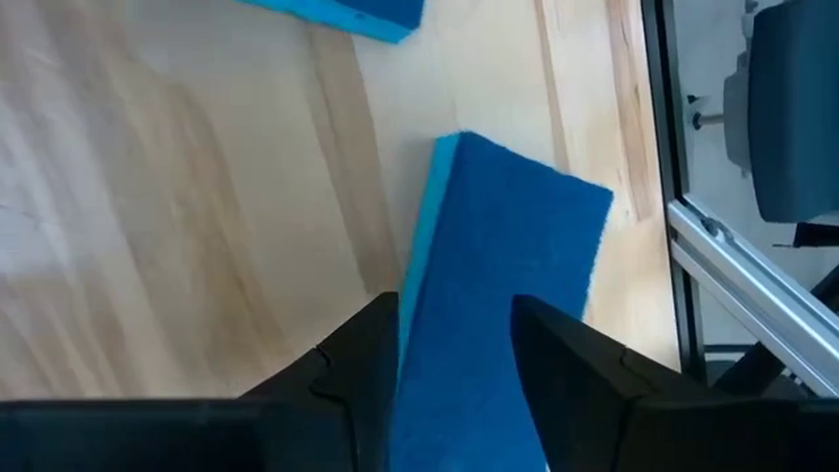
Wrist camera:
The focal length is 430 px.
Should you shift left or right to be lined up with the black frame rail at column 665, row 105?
right

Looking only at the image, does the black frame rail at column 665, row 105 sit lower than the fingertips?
no

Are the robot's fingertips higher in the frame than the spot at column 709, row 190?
no

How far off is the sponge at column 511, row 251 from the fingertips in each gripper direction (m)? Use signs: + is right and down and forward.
[+0.016, -0.011, +0.018]

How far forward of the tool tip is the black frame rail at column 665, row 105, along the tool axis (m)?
0.093

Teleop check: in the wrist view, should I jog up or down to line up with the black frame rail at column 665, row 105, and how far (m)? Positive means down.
-0.048

